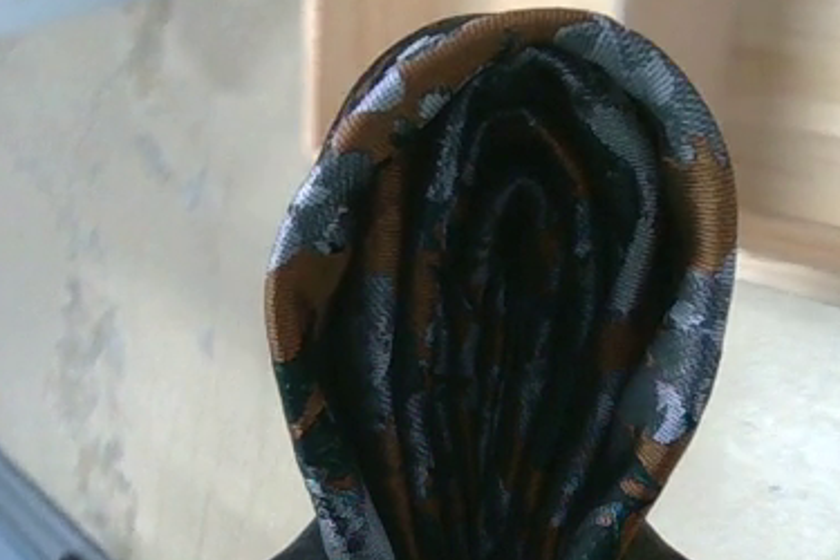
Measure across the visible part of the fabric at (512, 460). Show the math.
Real span ~ 3.7 cm
Opposite edges: (281, 393), (651, 500)
Apparent span = sqrt((651 - 281)**2 + (500 - 393)**2) = 385 px
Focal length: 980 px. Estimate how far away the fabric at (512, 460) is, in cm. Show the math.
Depth = focal length * real span / apparent span = 980 * 3.7 / 385 = 9.4 cm
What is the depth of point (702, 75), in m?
0.230
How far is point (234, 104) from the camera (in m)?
0.406
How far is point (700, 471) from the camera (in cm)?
27.3
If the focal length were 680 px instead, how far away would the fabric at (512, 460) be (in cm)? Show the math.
Depth = focal length * real span / apparent span = 680 * 3.7 / 385 = 6.5 cm
